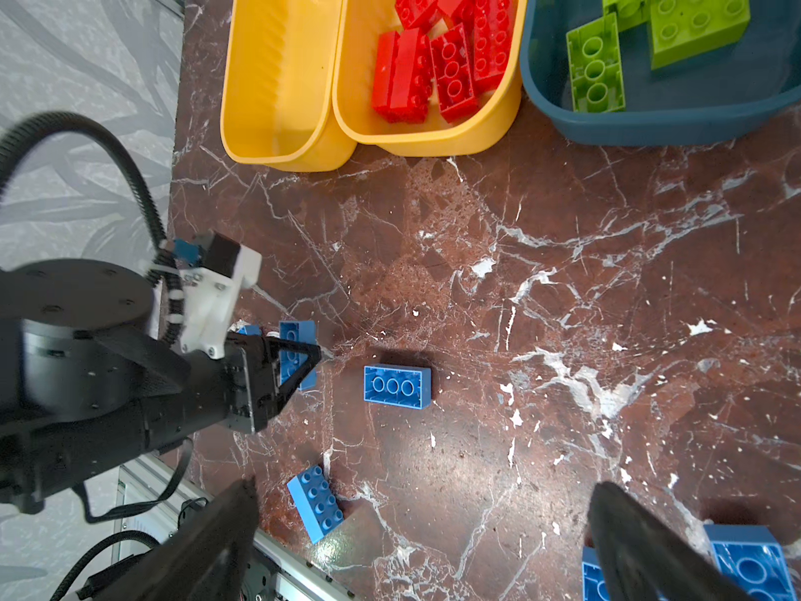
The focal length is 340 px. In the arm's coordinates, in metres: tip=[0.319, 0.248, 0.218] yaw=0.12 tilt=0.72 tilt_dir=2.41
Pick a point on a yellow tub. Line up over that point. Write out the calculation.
Yellow tub: pixel (466, 136)
Going straight down, the gripper lands at: (543, 381)
Offset right in the image ≈ -0.043 m
Offset up in the image ≈ 0.177 m
Image right, in the arm's axes = (cos(yaw), sin(yaw)) = (cos(0.12), sin(0.12)) = (0.993, 0.120)
Image up, in the arm's axes = (-sin(yaw), cos(yaw)) = (-0.120, 0.993)
Move = offset right × image right + offset up × image up = -0.043 × (0.993, 0.120) + 0.177 × (-0.120, 0.993) = (-0.064, 0.171) m
New position = tip + move = (0.319, 0.248) + (-0.064, 0.171) = (0.255, 0.419) m
Distance to move = √((-0.064)² + 0.171²) = 0.183 m
Lined up before the move (within 0.02 m)? 0.183 ≥ 0.02, so no
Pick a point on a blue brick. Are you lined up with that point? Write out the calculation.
Blue brick: pixel (396, 384)
Going straight down, the gripper lands at: (543, 381)
Offset right in the image ≈ -0.131 m
Offset up in the image ≈ -0.010 m
Image right, in the arm's axes = (cos(yaw), sin(yaw)) = (cos(0.12), sin(0.12)) = (0.993, 0.120)
Image up, in the arm's axes = (-sin(yaw), cos(yaw)) = (-0.120, 0.993)
Move = offset right × image right + offset up × image up = -0.131 × (0.993, 0.120) + (-0.010) × (-0.120, 0.993) = (-0.129, -0.026) m
New position = tip + move = (0.319, 0.248) + (-0.129, -0.026) = (0.190, 0.222) m
Distance to move = √((-0.129)² + (-0.026)²) = 0.132 m
Lined up (within 0.02 m)? 0.132 ≥ 0.02, so no
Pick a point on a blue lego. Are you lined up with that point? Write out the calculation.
Blue lego: pixel (309, 489)
Going straight down, the gripper lands at: (543, 381)
Offset right in the image ≈ -0.234 m
Offset up in the image ≈ -0.120 m
Image right, in the arm's axes = (cos(yaw), sin(yaw)) = (cos(0.12), sin(0.12)) = (0.993, 0.120)
Image up, in the arm's axes = (-sin(yaw), cos(yaw)) = (-0.120, 0.993)
Move = offset right × image right + offset up × image up = -0.234 × (0.993, 0.120) + (-0.120) × (-0.120, 0.993) = (-0.218, -0.147) m
New position = tip + move = (0.319, 0.248) + (-0.218, -0.147) = (0.101, 0.101) m
Distance to move = √((-0.218)² + (-0.147)²) = 0.263 m
Lined up (within 0.02 m)? 0.263 ≥ 0.02, so no
